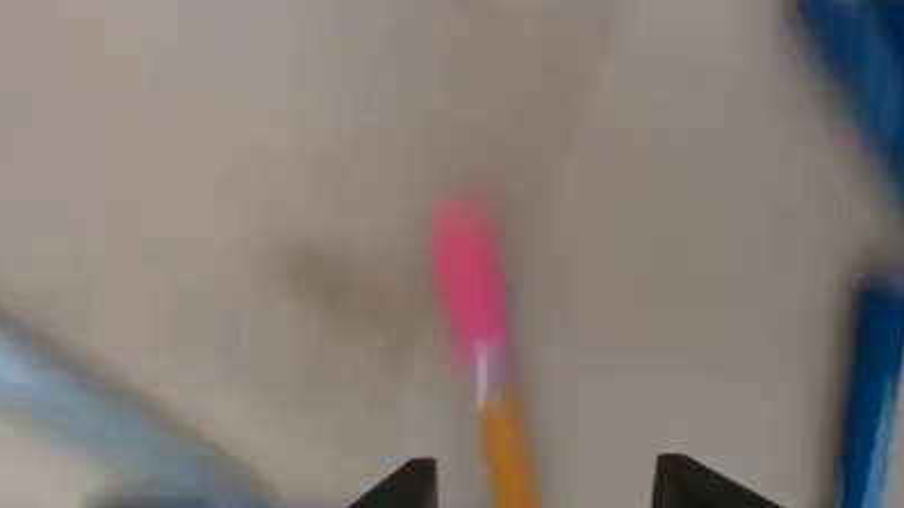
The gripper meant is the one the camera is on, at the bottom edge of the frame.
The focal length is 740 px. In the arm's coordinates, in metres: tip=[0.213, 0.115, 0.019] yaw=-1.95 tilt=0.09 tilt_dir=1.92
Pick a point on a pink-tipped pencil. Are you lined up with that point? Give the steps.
Pink-tipped pencil: at (504, 459)
Spot straight below the gripper: (540, 388)
Error right in the picture ≈ -0.006 m
Error up in the picture ≈ -0.014 m
Picture right, in the arm's axes = (cos(yaw), sin(yaw)) = (cos(-1.95), sin(-1.95)) = (-0.370, -0.929)
Picture up, in the arm's axes = (-sin(yaw), cos(yaw)) = (0.929, -0.370)
Move = error right × picture right + error up × picture up = -0.006 × (-0.370, -0.929) + (-0.014) × (0.929, -0.370) = (-0.011, 0.011) m
Target = tip + move = (0.213, 0.115) + (-0.011, 0.011) = (0.202, 0.126) m
Distance to move = √((-0.011)² + 0.011²) = 0.016 m
Lined up (within 0.02 m)? 0.016 < 0.02, so yes
